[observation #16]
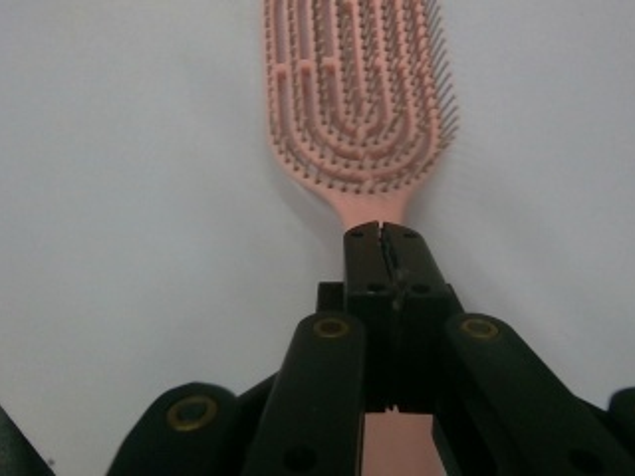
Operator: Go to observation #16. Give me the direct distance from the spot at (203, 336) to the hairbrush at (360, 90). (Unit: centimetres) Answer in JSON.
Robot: {"estimate_cm": 11.2}
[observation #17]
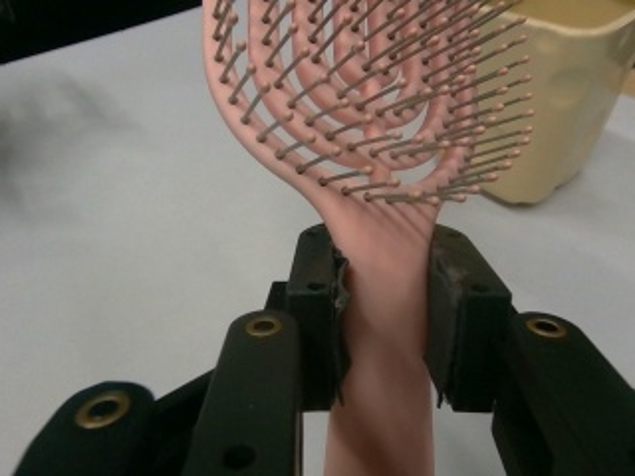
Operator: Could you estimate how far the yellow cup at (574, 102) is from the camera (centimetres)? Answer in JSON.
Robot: {"estimate_cm": 20.5}
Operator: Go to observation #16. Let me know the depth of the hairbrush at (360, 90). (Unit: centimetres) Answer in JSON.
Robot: {"estimate_cm": 17.1}
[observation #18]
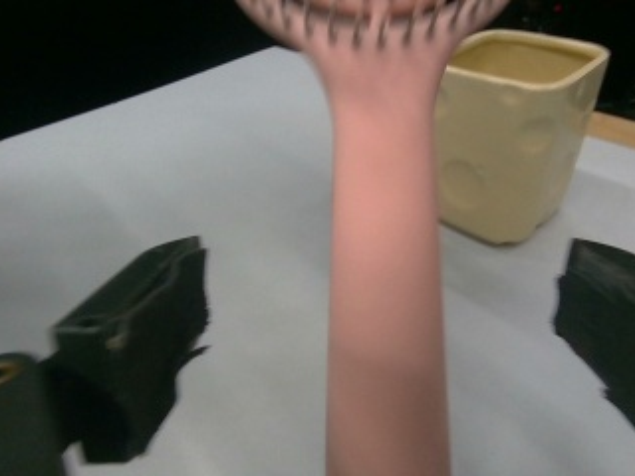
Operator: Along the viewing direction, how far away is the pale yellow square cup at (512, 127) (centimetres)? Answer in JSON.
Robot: {"estimate_cm": 21.9}
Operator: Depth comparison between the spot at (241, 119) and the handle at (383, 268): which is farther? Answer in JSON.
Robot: {"estimate": "spot at (241, 119)"}
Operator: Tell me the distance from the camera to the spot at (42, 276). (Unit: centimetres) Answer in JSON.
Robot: {"estimate_cm": 30.3}
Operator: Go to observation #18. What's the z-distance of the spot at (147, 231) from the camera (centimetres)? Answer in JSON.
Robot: {"estimate_cm": 33.0}
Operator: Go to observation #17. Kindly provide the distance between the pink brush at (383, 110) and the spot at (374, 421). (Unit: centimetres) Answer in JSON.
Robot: {"estimate_cm": 5.8}
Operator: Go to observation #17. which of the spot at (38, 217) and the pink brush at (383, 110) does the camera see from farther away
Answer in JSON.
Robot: {"estimate": "spot at (38, 217)"}
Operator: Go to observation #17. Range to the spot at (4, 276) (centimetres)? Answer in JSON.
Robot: {"estimate_cm": 25.8}
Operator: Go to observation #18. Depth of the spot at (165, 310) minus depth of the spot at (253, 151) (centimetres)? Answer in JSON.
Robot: {"estimate_cm": -33.0}
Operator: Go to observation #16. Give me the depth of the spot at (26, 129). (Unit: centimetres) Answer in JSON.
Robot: {"estimate_cm": 17.1}
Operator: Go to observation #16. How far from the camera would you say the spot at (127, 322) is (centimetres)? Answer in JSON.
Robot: {"estimate_cm": 15.9}
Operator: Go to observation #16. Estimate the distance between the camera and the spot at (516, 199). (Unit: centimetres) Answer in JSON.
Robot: {"estimate_cm": 17.6}
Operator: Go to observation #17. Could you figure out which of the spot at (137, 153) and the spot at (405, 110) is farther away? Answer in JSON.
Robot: {"estimate": "spot at (137, 153)"}
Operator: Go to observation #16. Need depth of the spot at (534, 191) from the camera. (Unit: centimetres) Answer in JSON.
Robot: {"estimate_cm": 17.7}
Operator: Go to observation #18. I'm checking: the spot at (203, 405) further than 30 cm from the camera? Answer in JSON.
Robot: {"estimate": false}
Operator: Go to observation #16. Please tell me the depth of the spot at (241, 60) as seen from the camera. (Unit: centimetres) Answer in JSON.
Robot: {"estimate_cm": 18.1}
